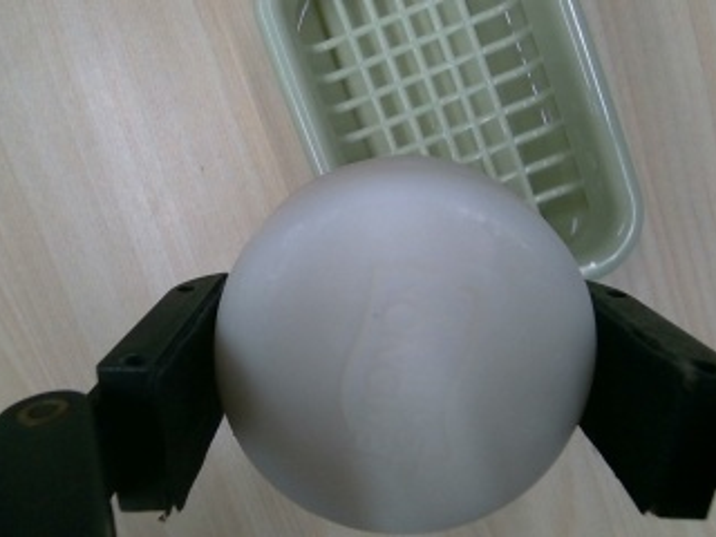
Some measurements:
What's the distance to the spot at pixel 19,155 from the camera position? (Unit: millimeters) approximately 169 mm
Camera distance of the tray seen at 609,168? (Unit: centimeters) approximately 14.3 cm
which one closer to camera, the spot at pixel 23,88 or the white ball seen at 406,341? the white ball seen at 406,341
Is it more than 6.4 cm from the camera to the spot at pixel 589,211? yes
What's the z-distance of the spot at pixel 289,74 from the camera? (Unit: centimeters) approximately 13.5 cm
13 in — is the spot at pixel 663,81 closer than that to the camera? yes
